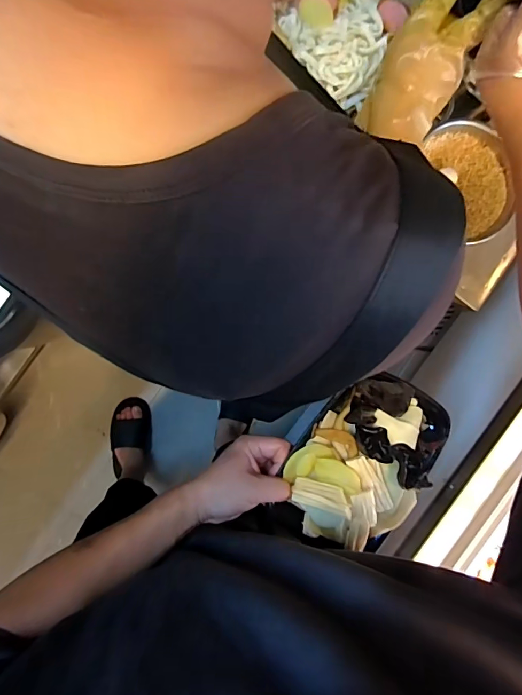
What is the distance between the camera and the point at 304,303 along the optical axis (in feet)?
0.65

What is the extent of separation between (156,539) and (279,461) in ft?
0.49

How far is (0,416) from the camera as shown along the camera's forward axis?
1.28 m

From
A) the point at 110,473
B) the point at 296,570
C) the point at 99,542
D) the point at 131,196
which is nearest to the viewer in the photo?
the point at 131,196

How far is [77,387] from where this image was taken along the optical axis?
1536 mm

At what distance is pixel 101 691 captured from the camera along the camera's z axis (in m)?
0.26

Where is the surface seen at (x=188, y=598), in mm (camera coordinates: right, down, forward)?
(-59, 203, 344)

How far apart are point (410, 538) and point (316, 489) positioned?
317mm

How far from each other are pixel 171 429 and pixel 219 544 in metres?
1.15

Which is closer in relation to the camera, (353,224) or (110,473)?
(353,224)

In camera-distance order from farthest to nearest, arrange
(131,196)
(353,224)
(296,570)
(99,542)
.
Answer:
(99,542) > (296,570) > (353,224) > (131,196)

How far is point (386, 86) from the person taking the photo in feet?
1.57

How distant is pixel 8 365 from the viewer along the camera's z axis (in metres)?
1.28

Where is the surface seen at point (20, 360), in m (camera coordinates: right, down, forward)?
(-0.739, 0.038, 1.302)

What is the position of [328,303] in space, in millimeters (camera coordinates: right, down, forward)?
(32, -20, 198)

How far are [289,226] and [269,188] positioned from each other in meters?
0.02

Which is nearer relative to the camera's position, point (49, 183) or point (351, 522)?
point (49, 183)

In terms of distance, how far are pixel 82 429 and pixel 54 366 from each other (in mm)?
270

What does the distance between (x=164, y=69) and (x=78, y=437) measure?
1.64m

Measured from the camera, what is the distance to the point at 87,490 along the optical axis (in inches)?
59.93

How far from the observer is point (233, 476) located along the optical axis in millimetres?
461

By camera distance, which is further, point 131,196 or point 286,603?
point 286,603

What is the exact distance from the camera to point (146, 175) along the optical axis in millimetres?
159
